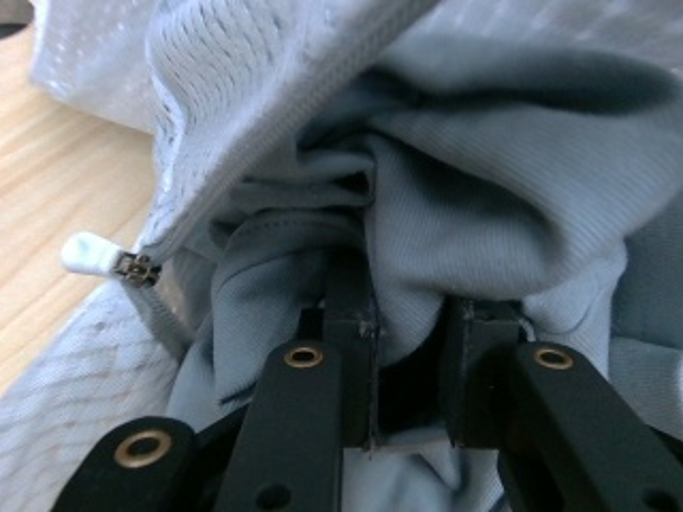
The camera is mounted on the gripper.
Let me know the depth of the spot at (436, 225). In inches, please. The spot at (436, 225) sits about 2.9 in away.
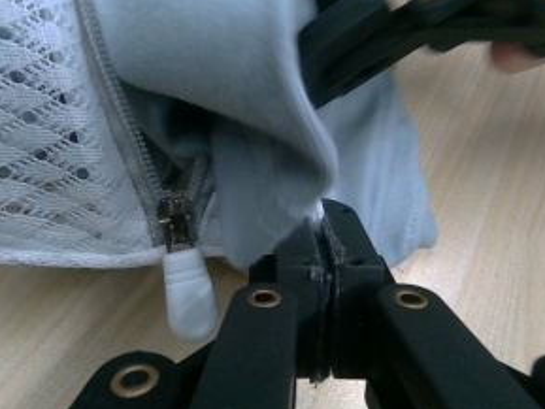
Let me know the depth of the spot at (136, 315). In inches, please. The spot at (136, 315) sits about 4.7 in away.
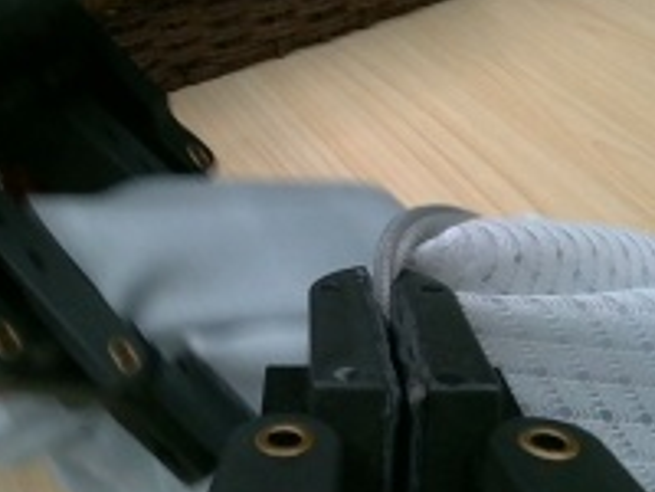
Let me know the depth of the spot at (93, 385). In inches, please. The spot at (93, 385) sits about 5.0 in away.
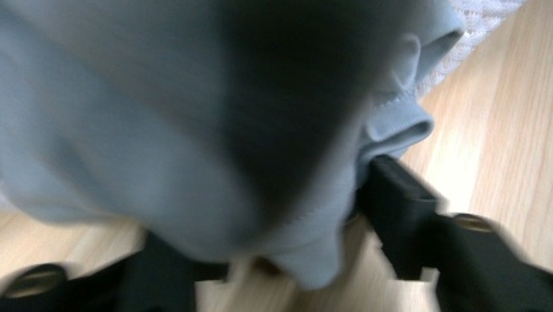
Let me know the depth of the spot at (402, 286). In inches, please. The spot at (402, 286) sits about 3.9 in away.
